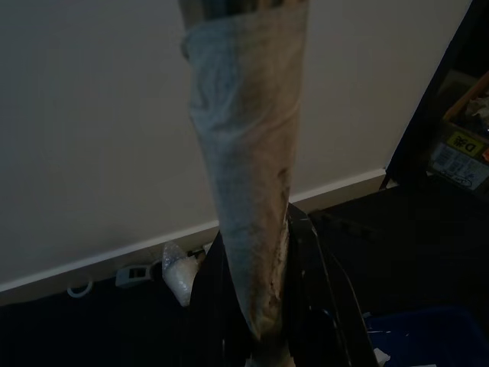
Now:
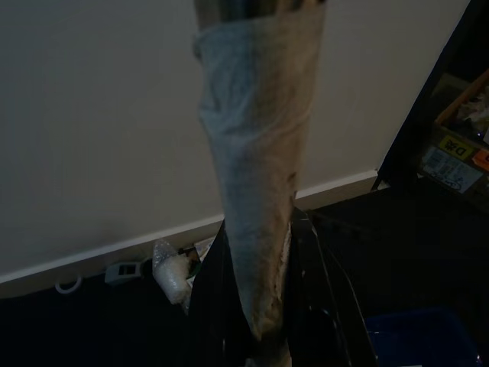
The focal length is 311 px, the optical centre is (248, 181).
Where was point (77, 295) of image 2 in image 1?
[88, 299]
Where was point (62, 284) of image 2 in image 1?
[73, 288]
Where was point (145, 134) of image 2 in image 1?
[152, 137]
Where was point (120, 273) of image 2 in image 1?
[130, 276]
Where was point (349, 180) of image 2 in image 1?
[357, 179]
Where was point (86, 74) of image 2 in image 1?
[93, 80]
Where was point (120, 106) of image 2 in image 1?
[127, 111]
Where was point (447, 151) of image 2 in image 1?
[456, 147]
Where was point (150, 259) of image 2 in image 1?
[159, 262]
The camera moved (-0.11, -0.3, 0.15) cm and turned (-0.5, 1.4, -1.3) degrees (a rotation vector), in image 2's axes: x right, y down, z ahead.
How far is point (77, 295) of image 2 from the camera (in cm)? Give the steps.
Same point in image 1: (88, 299)
Lens distortion: small
With the camera's turn undone = (88, 299) rotated by (0.5, -1.4, 1.3) degrees = (76, 294)
Parallax in x = 76 - 77 = -1 px, too small to triangulate
Depth by eye: about 64.3 cm
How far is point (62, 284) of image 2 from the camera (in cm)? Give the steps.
Same point in image 1: (73, 288)
Lens distortion: small
With the camera's turn undone = (73, 288) rotated by (0.5, -1.4, 1.3) degrees = (61, 282)
Parallax in y = 282 - 284 = -2 px, too small to triangulate
Depth by eye: about 65.5 cm
